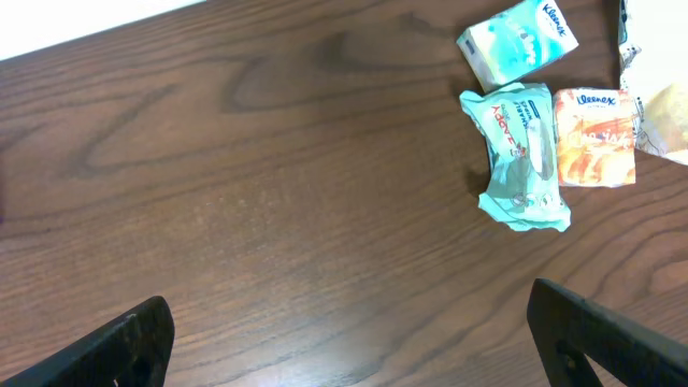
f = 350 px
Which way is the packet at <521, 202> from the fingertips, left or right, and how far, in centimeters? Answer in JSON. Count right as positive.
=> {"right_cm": 12.9}
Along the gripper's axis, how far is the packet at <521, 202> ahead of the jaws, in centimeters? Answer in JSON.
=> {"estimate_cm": 15.2}
